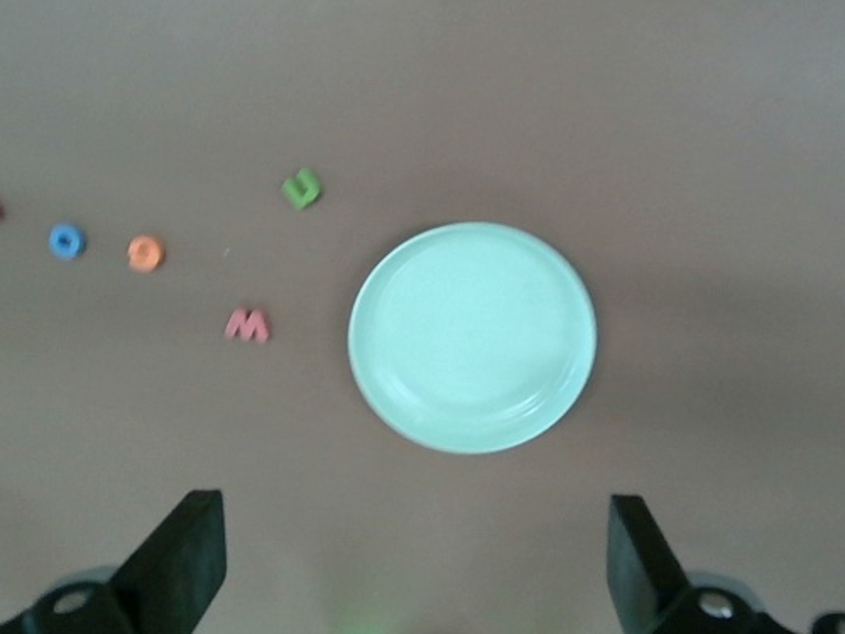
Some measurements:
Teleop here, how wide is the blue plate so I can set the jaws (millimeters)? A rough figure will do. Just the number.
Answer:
199
